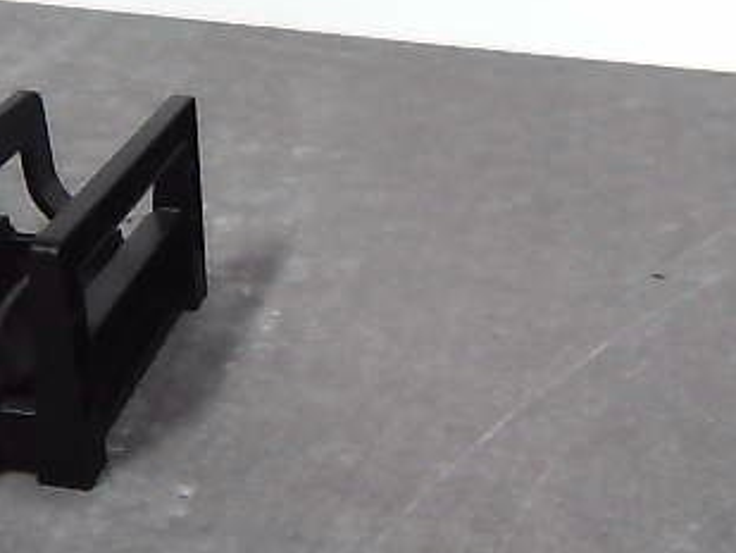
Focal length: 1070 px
camera depth of the spot at x=256, y=170 (centimeters):
52.3
the spot at x=708, y=103 or the spot at x=256, y=439 farther away:
spot at x=708, y=103
the spot at x=256, y=439 / the spot at x=313, y=272 distance (centimeters):
11.2
camera depth of the spot at x=534, y=110 (centimeters):
61.8
the spot at x=534, y=110 ↔ the spot at x=708, y=103 distance (centimeters):
11.2
the spot at x=470, y=420 distance from lens (centimeters):
35.3
camera range to the spot at x=653, y=8 (centimeters):
68.4
